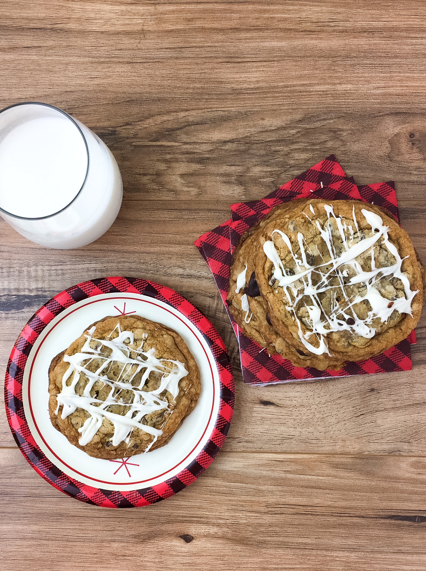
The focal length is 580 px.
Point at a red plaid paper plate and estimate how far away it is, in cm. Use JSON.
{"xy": [133, 469], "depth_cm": 45.0}
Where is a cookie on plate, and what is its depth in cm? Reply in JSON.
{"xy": [122, 386], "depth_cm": 43.0}
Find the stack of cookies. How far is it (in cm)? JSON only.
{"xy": [326, 283], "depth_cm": 39.8}
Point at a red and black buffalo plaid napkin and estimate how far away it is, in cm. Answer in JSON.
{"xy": [258, 209], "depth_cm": 46.4}
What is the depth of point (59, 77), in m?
0.468
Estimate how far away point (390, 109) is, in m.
0.474
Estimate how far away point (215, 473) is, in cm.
47.1
